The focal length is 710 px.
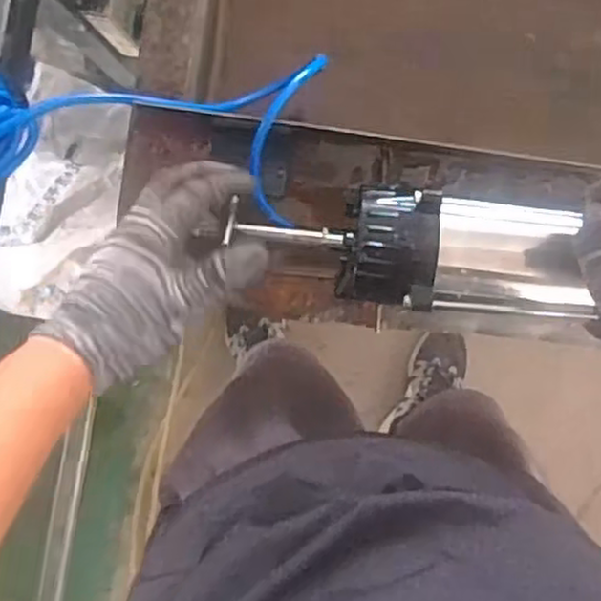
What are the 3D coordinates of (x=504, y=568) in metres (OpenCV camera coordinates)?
(0.104, 0.132, 0.363)

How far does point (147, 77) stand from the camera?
0.569 meters

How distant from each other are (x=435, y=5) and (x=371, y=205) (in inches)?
16.11

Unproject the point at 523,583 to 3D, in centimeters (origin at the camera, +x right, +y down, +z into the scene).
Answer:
(11.0, 13.6, 35.2)

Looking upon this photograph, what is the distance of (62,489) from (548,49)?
972 mm

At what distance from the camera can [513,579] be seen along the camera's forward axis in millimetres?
354

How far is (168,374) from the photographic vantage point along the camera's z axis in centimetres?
134.8

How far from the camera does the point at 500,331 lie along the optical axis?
60.2 centimetres

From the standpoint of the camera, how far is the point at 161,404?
1351 mm

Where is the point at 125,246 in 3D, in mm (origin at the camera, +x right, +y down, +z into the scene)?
(-104, -35, 452)

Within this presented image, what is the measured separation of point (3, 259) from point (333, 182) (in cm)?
67.4

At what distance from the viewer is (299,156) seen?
0.576 meters

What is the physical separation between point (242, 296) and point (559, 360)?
98.8 centimetres

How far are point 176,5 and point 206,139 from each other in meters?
0.111

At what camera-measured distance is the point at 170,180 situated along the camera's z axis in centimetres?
48.8

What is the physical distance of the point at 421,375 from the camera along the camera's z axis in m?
1.320

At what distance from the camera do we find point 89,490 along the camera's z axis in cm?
132.4

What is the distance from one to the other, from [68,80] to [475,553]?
35.88 inches
